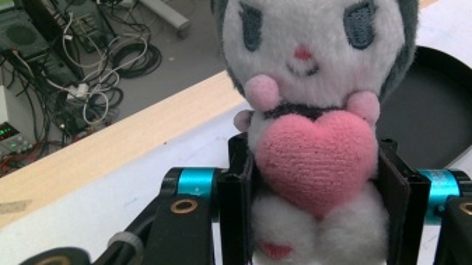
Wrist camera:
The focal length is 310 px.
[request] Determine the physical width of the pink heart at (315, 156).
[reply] 2 centimeters
